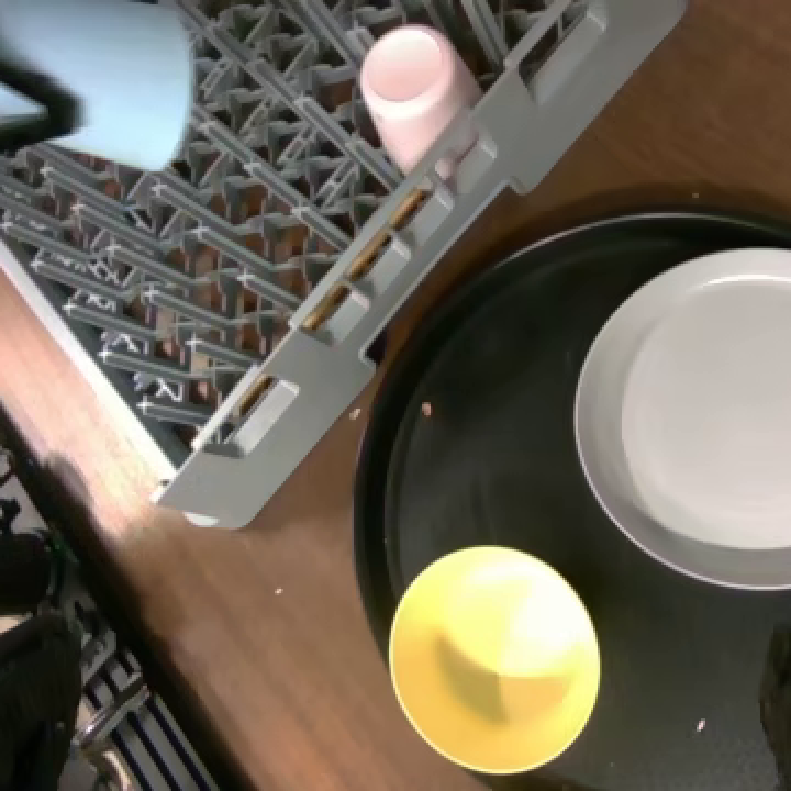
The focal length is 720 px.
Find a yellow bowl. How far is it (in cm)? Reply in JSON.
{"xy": [493, 644], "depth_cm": 43.5}
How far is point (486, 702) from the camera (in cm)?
42.6
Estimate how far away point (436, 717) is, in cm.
40.7
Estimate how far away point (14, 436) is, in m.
0.63
